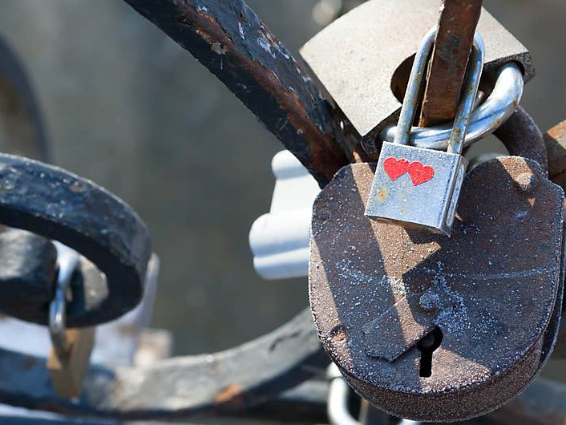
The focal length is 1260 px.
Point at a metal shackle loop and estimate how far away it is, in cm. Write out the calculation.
Position in the image: (479, 115)
Edges: (382, 139), (523, 87)
Size in the image = sqrt((523 - 382)**2 + (139 - 87)**2) = 150 px
Real size ~ 5.3 cm
Distance = focal length * real size / size in the image = 1260 * 5.3 / 150 = 44.5 cm
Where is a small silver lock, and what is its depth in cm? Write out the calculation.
Position in the image: (422, 168)
Edges: (405, 226), (475, 32)
Size in the image = sqrt((475 - 405)**2 + (226 - 32)**2) = 206 px
Real size ~ 7.0 cm
Distance = focal length * real size / size in the image = 1260 * 7.0 / 206 = 42.8 cm
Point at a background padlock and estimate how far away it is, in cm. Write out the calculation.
Position in the image: (442, 288)
Edges: (341, 370), (559, 192)
Size in the image = sqrt((559 - 341)**2 + (370 - 192)**2) = 281 px
Real size ~ 9.9 cm
Distance = focal length * real size / size in the image = 1260 * 9.9 / 281 = 44.4 cm
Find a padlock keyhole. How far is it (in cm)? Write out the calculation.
Position in the image: (428, 350)
Edges: (421, 377), (435, 326)
Size in the image = sqrt((435 - 421)**2 + (377 - 326)**2) = 53 px
Real size ~ 1.8 cm
Distance = focal length * real size / size in the image = 1260 * 1.8 / 53 = 42.8 cm
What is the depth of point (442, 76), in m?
0.42
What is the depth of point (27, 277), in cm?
57.3
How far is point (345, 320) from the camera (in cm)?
44.4
